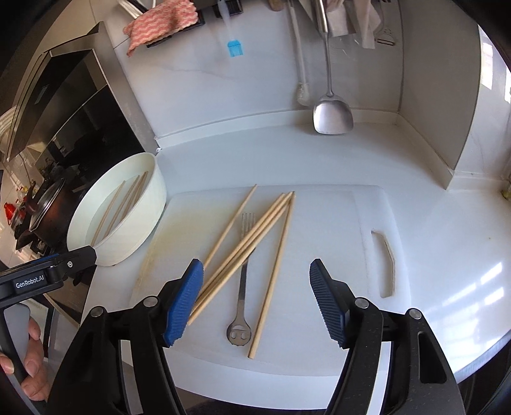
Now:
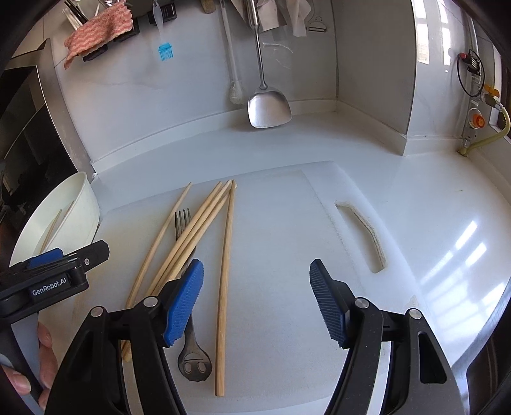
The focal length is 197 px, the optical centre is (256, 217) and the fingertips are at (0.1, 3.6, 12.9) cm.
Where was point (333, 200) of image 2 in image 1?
[371, 227]
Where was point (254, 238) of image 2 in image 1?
[302, 248]
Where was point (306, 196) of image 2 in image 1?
[350, 218]
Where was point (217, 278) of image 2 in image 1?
[268, 274]
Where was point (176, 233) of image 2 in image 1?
[241, 231]
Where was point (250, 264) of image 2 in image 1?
[295, 268]
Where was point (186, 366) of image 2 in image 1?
[232, 334]
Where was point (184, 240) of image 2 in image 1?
[248, 240]
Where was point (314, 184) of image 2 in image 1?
[359, 208]
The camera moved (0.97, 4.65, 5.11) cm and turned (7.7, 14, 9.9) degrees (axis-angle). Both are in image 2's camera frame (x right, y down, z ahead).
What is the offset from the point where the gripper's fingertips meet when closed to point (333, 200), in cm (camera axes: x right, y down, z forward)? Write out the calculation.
Match in image 1: (371, 227)
Lens distortion: large, but it mostly cancels out here
Corrected for the turn = (371, 227) rotated by (-7.7, -14, -9.9) degrees = (317, 237)
Parallax in y = 237 - 200 = 37 px
Pixels from centre = 237 - 217 = 20 px
Depth = (focal length · move down - pixels from centre · move ahead) / parallax = (197 · 4.65 - 20 · 5.11) / 37 = (916.05 - 102.2) / 37 = 813.85 / 37 = 22.0 cm
Right of the camera ≈ 9.1 cm
Down from the camera ≈ -2.0 cm
From the fingertips = (right, down, depth) - fingertips = (9.1, -2.0, 22.0) - (0.1, 3.6, 12.9) = (9.0, -5.6, 9.1) cm
Would the fingertips close on that exact spot? no
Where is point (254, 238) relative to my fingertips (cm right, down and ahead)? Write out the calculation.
Match in image 1: (302, 248)
Lens distortion: small
Corrected for the turn = (302, 248) rotated by (-7.7, -14, -9.9) degrees = (261, 270)
Parallax in y = 270 - 238 = 32 px
Pixels from centre = 270 - 217 = 53 px
Depth = (focal length · move down - pixels from centre · move ahead) / parallax = (197 · 4.65 - 53 · 5.11) / 32 = (916.05 - 270.83) / 32 = 645.22 / 32 = 20.2 cm
Right of the camera = (x - centre x) · depth / focal length = (254 - 256) · 20.2 / 197 = -0.2 cm
Down from the camera = (y - centre y) · depth / focal length = (238 - 217) · 20.2 / 197 = 2.2 cm
From the fingertips = (right, down, depth) - fingertips = (-0.2, 2.2, 20.2) - (0.1, 3.6, 12.9) = (-0.3, -1.4, 7.3) cm
Would the fingertips close on that exact spot? no
